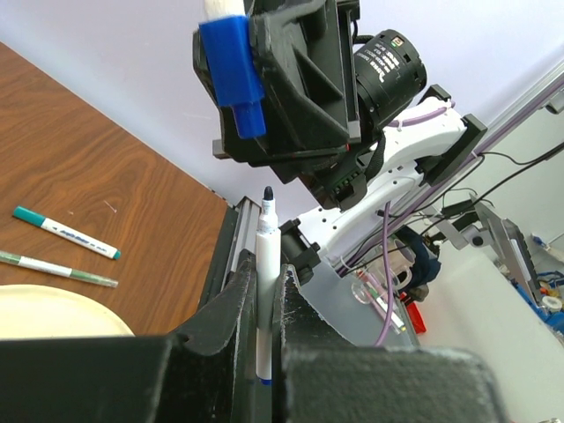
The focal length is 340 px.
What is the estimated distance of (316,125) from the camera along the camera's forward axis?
13.8 cm

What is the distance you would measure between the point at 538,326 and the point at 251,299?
2708 millimetres

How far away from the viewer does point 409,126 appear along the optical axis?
0.396 m

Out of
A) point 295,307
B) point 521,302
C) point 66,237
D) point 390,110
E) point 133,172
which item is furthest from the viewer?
point 521,302

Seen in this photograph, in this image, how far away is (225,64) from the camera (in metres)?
0.096

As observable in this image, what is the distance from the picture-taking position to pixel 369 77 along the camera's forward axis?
0.246m

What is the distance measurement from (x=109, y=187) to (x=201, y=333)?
522 mm

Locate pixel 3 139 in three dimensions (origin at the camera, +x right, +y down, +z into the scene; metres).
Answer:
(-0.376, -0.099, 0.450)

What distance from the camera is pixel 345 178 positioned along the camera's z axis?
304mm

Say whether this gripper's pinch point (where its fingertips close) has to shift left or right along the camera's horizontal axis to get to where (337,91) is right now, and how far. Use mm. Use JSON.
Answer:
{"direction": "right", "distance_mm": 31}

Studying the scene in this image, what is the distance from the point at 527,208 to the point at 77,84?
2.813 meters

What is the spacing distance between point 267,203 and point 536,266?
3.118 meters

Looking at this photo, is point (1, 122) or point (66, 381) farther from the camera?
point (1, 122)

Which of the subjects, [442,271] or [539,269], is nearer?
[539,269]

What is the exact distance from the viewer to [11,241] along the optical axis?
0.364m

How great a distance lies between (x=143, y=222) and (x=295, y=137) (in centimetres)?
44.6

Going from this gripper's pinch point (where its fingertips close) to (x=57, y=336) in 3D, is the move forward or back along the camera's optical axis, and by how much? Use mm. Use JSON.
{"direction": "forward", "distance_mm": 175}

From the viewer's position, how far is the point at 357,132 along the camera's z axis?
17.5cm

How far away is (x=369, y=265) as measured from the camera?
3.117 feet

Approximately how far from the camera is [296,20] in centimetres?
13.3

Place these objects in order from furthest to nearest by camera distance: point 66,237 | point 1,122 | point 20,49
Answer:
point 20,49
point 1,122
point 66,237

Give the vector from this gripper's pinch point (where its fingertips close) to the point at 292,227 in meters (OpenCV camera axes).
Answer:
(0.015, -0.005, 0.348)

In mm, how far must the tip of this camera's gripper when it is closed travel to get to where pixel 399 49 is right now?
194

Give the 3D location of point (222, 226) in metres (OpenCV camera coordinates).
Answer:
(-0.129, 0.023, 0.683)

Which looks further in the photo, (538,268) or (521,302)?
(538,268)

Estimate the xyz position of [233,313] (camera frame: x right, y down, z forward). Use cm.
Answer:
(-1.4, 2.6, 9.2)

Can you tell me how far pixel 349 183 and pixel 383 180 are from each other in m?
0.209
